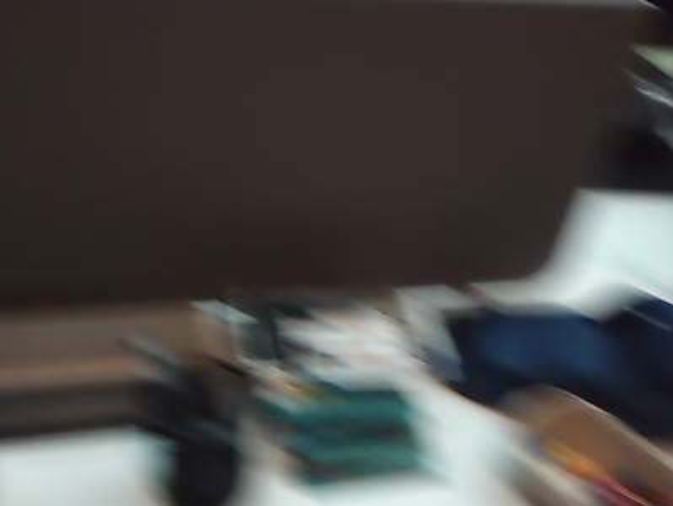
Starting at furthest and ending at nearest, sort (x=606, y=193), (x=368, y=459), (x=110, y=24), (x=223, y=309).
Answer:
1. (x=606, y=193)
2. (x=223, y=309)
3. (x=368, y=459)
4. (x=110, y=24)

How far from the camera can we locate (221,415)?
1.972 feet

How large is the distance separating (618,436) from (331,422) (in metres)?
0.259

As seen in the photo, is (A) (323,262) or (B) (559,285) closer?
(A) (323,262)

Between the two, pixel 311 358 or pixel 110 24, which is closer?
pixel 110 24

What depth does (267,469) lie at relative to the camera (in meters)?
0.651

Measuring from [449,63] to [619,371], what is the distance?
327 mm

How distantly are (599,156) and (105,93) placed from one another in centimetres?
49.0

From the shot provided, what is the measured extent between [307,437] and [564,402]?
24.4 centimetres

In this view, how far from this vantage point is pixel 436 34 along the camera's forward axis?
26.09 inches

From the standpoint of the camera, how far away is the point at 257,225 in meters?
0.731

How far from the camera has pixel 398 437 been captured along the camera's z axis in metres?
0.684

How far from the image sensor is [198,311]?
0.723 metres

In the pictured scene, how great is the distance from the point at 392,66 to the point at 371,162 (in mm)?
94

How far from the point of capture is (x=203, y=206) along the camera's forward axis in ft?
2.298

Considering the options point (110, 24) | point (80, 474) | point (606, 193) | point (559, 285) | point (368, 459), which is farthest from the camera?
point (606, 193)

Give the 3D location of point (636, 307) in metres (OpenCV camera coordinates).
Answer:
(0.286, 0.053, 0.746)

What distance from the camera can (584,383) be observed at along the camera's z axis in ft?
2.392

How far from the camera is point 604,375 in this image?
2.384 ft

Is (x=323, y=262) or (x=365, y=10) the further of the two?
(x=323, y=262)

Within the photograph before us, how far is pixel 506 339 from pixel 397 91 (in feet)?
0.856

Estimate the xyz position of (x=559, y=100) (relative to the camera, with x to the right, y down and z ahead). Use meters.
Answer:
(0.208, -0.143, 0.743)

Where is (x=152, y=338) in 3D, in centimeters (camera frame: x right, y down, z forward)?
(-17.7, 8.2, 72.6)
